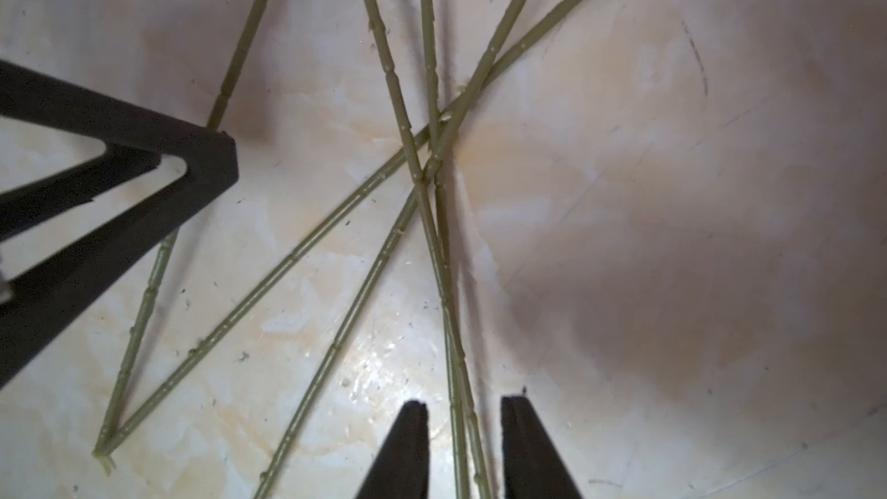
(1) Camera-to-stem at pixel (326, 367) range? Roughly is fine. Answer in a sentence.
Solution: That's 144 mm.
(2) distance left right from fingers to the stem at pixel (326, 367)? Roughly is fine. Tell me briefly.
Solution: Maybe 52 mm left.
